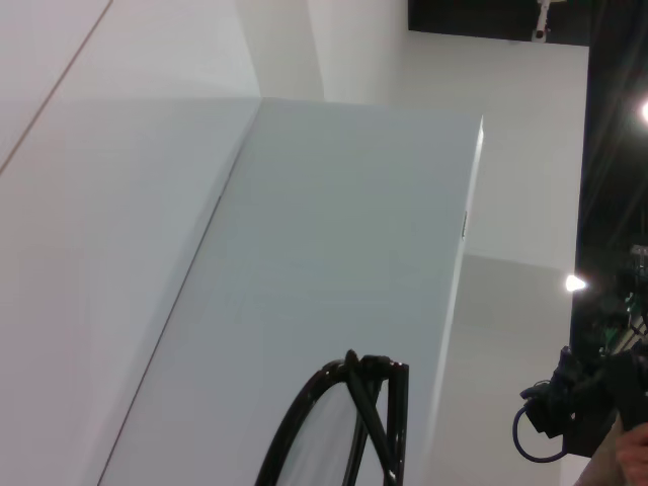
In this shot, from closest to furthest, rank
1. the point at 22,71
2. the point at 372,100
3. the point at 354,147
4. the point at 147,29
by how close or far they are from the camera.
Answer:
the point at 22,71
the point at 147,29
the point at 354,147
the point at 372,100

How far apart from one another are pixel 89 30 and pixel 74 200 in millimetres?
175

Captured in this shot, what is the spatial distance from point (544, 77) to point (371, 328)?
198.9 centimetres

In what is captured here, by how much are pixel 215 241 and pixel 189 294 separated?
3.65 inches

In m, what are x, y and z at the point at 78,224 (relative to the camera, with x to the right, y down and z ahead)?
(-0.254, -0.023, 0.660)

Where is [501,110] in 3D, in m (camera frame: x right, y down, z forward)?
(0.709, -0.520, 2.389)

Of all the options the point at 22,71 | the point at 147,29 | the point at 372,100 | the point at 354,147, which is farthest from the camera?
the point at 372,100

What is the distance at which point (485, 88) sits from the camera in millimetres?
2460

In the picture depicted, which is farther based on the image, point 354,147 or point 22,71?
point 354,147

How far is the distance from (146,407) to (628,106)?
3.846 m

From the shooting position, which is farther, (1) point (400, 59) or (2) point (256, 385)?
(1) point (400, 59)

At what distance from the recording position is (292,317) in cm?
84.6

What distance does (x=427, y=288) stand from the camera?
2.749 ft

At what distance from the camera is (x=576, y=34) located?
2.543 metres

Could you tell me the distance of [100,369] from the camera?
737mm

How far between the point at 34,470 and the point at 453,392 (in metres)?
1.384

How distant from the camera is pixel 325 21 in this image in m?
1.464

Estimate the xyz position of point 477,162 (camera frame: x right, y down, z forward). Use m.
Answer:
(0.250, -0.131, 0.969)

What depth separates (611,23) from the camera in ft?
11.275

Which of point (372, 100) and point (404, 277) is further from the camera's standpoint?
point (372, 100)

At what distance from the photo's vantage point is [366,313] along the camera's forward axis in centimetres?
83.2

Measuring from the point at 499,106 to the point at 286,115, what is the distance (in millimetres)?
1573

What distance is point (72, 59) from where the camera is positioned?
61.8 centimetres
